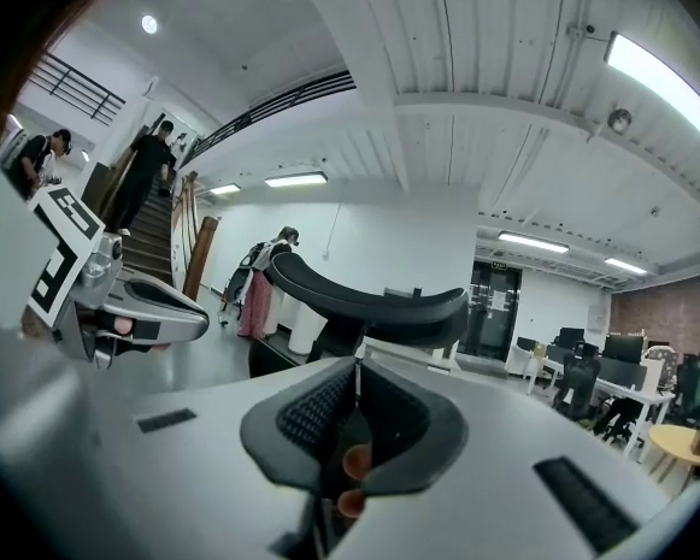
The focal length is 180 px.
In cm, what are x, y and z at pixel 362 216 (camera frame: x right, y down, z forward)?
(16.8, -90.3, 247.6)

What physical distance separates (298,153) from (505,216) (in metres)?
3.32

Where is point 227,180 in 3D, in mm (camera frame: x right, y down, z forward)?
(-2807, -2229, 3362)

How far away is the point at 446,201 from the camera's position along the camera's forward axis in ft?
6.77

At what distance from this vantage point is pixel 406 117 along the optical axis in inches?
52.93

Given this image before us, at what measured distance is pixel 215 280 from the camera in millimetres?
3626

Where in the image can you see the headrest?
[364, 295]

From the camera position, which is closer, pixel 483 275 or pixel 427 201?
pixel 427 201

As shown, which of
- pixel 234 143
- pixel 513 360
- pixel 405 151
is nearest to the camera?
pixel 405 151

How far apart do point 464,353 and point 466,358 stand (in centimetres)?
23.3

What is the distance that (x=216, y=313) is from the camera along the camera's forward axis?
254.8 centimetres

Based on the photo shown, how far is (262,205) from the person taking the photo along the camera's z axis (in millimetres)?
3401

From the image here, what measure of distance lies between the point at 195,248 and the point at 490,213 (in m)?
4.14

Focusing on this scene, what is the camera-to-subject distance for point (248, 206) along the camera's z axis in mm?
3594

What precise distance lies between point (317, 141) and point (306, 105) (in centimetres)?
47.4

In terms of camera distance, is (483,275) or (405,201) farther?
(483,275)

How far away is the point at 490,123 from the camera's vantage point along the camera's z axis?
1058 mm

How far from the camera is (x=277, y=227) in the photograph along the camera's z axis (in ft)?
10.12
